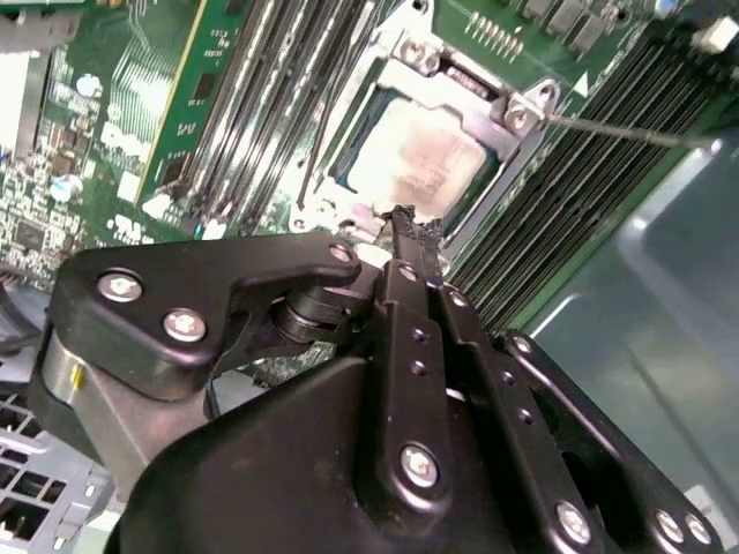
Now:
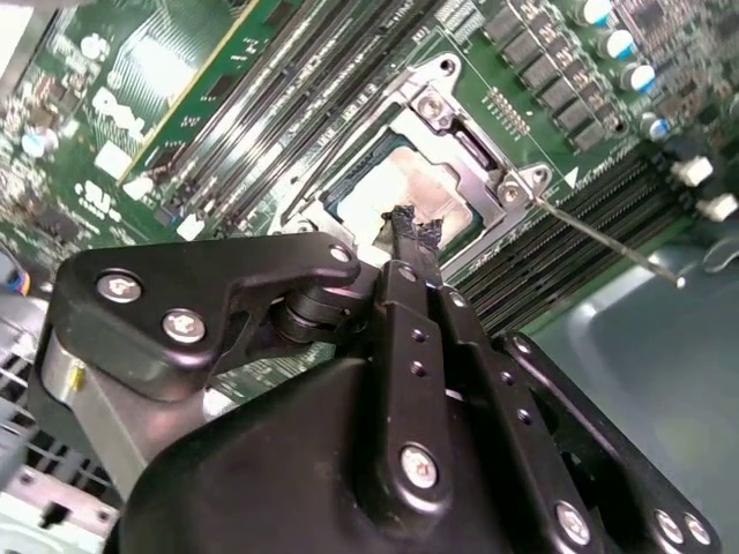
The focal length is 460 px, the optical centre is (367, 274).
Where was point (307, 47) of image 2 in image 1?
[277, 27]
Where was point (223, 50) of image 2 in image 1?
[193, 46]
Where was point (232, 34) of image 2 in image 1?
[197, 27]
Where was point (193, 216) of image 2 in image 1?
[214, 221]
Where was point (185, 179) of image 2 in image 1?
[200, 189]
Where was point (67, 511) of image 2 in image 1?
hidden
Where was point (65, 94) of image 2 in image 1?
[76, 137]
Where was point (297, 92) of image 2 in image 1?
[280, 75]
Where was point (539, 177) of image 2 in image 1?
[547, 94]
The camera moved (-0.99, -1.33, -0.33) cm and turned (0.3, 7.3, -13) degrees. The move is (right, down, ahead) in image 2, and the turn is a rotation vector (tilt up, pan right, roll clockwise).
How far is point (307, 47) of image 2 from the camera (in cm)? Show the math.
In image 1: (277, 27)
Lens distortion: small
Without the rotation = (277, 27) rotated by (-0.3, -7.3, 13) degrees = (275, 3)
Parallax in y = 3 - 47 = -44 px
Pixels from centre = 3 - 274 = -271 px
Depth = (focal length * move down - pixels from centre * move ahead) / parallax = (460 * (-1.33) - (-271) * (-0.33)) / (-44) = (-611.8 - 89.43) / (-44) = -701.23 / (-44) = 15.9 cm
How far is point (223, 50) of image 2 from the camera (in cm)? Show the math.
In image 1: (193, 46)
Lens distortion: small
Without the rotation = (193, 46) rotated by (-0.3, -7.3, 13) degrees = (183, -4)
Parallax in y = -4 - 50 = -54 px
Pixels from centre = -4 - 274 = -278 px
Depth = (focal length * move down - pixels from centre * move ahead) / parallax = (460 * (-1.33) - (-278) * (-0.33)) / (-54) = (-611.8 - 91.74) / (-54) = -703.54 / (-54) = 13.0 cm
